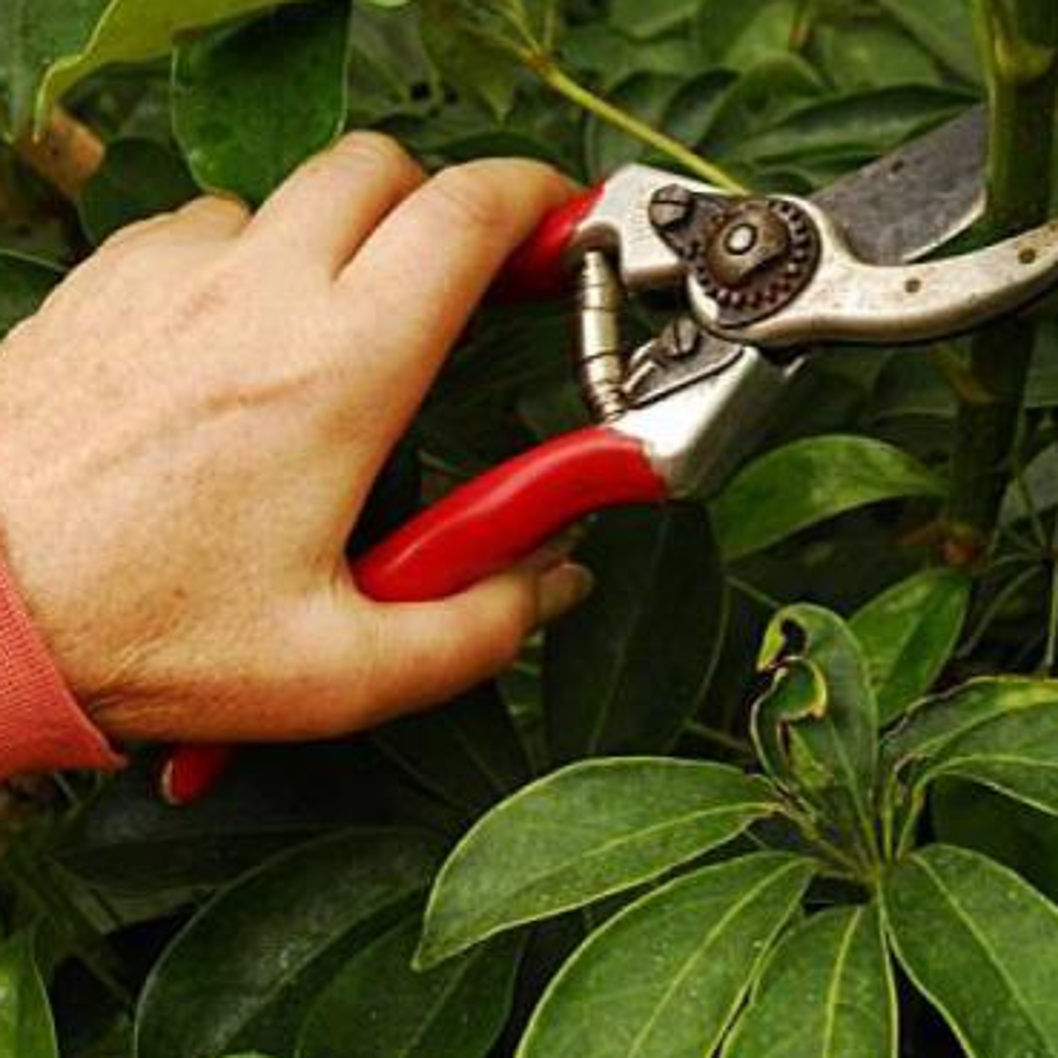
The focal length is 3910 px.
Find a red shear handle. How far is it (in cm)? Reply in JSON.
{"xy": [477, 543], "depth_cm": 72.5}
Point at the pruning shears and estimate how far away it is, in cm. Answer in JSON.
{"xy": [715, 342], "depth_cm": 72.6}
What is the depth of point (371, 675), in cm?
70.8
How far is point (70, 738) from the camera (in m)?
0.703
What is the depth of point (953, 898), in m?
0.643
